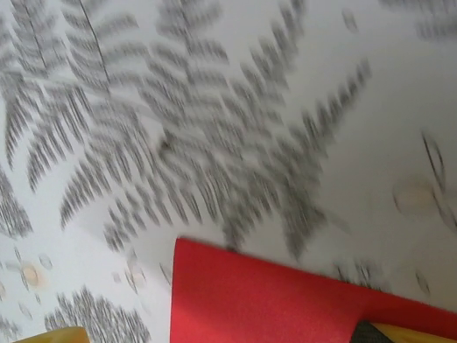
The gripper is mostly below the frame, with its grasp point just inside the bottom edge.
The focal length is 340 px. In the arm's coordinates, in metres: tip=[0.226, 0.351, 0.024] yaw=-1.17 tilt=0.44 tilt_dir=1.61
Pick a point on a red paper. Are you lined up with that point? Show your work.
Red paper: at (260, 328)
Where the gripper would land: (242, 315)
Gap right in the picture ≈ 0.006 m
Gap up in the picture ≈ -0.003 m
Picture right, in the arm's axes = (cos(yaw), sin(yaw)) = (cos(-1.17), sin(-1.17)) = (0.390, -0.921)
Picture up, in the arm's axes = (-sin(yaw), cos(yaw)) = (0.921, 0.390)
Move = gap right · picture right + gap up · picture up = 0.006 · (0.390, -0.921) + (-0.003) · (0.921, 0.390) = (0.000, -0.007) m
Goal = tip + move = (0.226, 0.351) + (0.000, -0.007) = (0.226, 0.344) m
Distance to move = √(0.000² + (-0.007)²) = 0.007 m
Lined up (within 0.02 m)? 0.007 < 0.02, so yes
